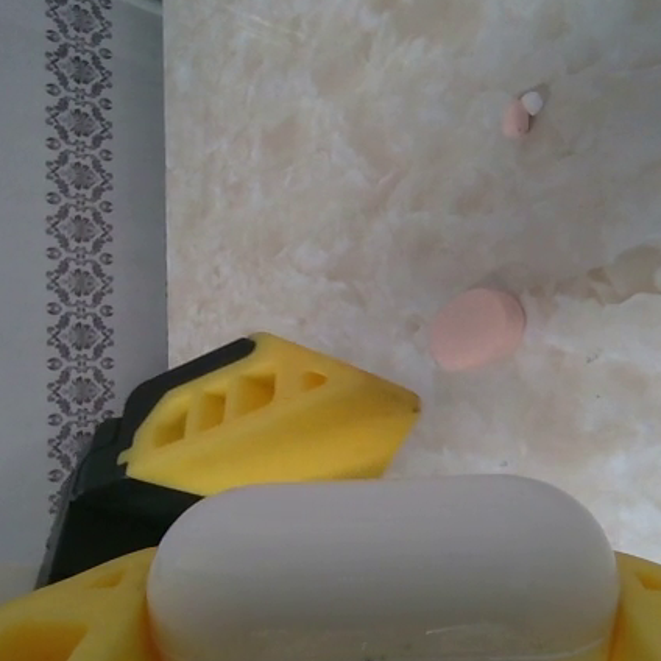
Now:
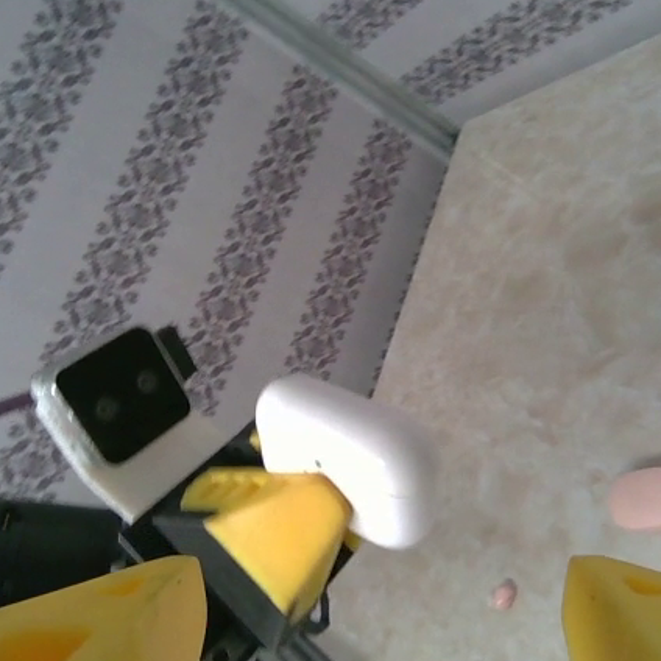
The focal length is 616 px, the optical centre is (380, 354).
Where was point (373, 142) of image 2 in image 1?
[57, 7]
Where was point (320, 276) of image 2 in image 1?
[53, 196]
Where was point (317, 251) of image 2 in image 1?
[36, 166]
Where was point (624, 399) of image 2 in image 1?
[419, 226]
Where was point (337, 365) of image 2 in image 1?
[116, 292]
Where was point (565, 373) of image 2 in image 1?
[351, 218]
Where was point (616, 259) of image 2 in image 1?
[367, 65]
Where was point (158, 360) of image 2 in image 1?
moved
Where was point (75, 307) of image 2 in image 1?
out of view
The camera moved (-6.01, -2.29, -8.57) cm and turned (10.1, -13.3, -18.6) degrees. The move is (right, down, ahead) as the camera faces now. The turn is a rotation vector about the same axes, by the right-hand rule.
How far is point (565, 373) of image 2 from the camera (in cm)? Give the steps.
In image 1: (351, 218)
Lens distortion: small
Corrected for the turn = (351, 218) rotated by (-10.1, 13.3, 18.6) degrees = (520, 347)
Parallax in x = 520 - 565 = -45 px
Pixels from centre = 520 - 380 = 140 px
Depth = (focal length * move right - pixels from centre * move ahead) / parallax = (616 * (-6.01) - 140 * (-8.57)) / (-45) = (-3702.16 - (-1199.8)) / (-45) = -2502.36 / (-45) = 55.6 cm
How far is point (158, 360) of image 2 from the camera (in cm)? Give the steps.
In image 1: it moved, so can't triangulate
Depth by eye ~ 23.3 cm
